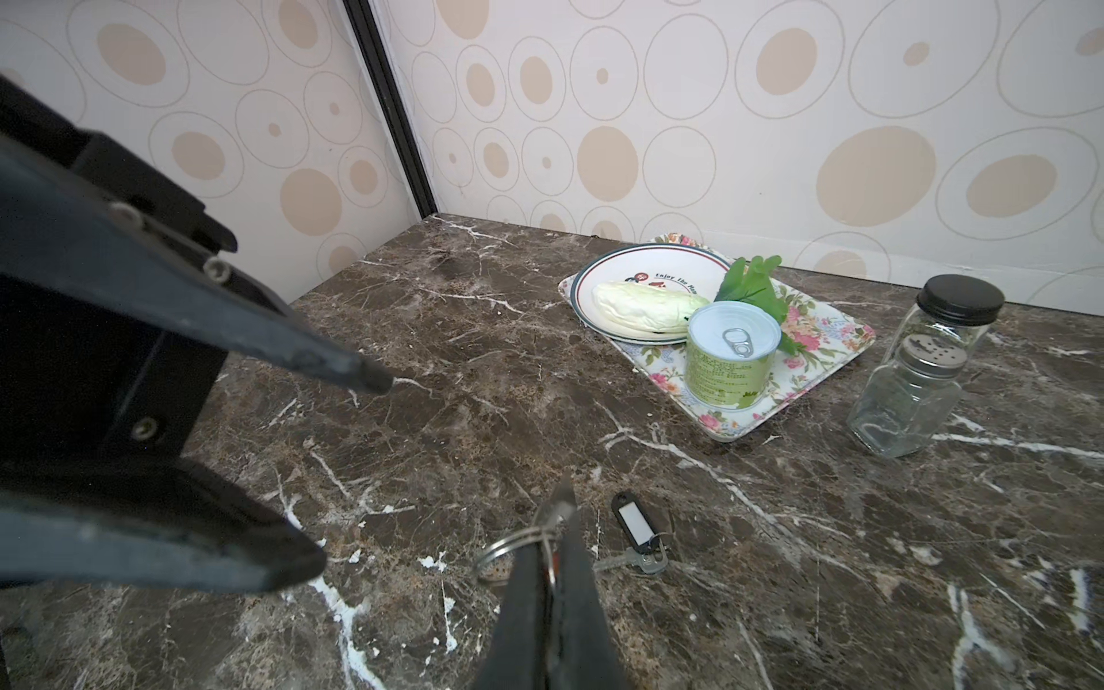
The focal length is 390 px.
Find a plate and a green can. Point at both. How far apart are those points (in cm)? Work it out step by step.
Plate: at (673, 267), depth ≈ 51.3 cm
Green can: at (733, 336), depth ≈ 33.3 cm
Gap across the image ≈ 8.9 cm
Depth gap = 51.3 − 33.3 = 18.0 cm
Distance = √(gap across the image² + depth gap²) = √(8.9² + 18.0²) = 20.1 cm
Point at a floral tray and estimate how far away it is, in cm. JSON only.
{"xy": [834, 336], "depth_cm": 39.8}
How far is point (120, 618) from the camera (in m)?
0.302
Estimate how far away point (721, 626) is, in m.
0.242
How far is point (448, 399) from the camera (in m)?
0.422
